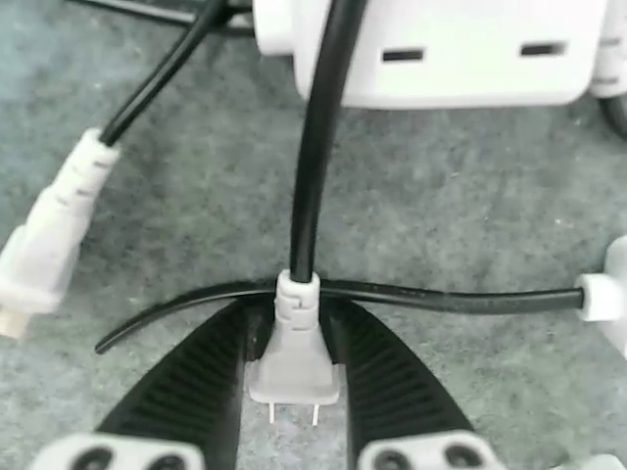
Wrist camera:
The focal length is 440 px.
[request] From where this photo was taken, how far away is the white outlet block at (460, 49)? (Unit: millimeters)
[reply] about 69 mm
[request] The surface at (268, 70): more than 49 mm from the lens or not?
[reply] yes
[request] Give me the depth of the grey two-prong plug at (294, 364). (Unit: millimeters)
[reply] about 107 mm
